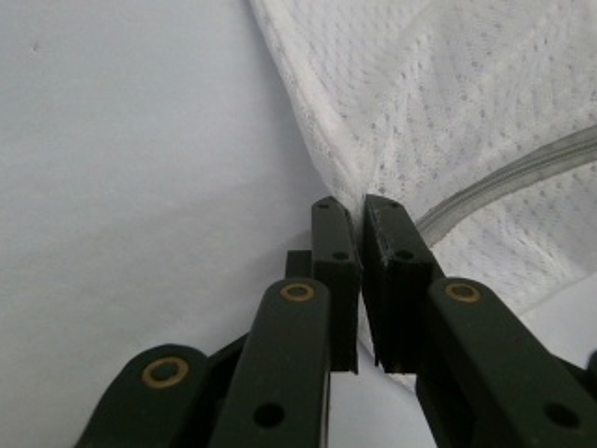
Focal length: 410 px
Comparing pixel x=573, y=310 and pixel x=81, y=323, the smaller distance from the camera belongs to pixel x=81, y=323.
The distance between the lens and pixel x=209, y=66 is 12.0 centimeters.
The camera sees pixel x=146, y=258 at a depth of 10.3 centimeters.
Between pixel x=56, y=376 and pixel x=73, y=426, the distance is 1.2 centimeters.
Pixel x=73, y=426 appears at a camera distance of 9.0 centimeters.
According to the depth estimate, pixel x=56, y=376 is 9.0 centimeters from the camera.
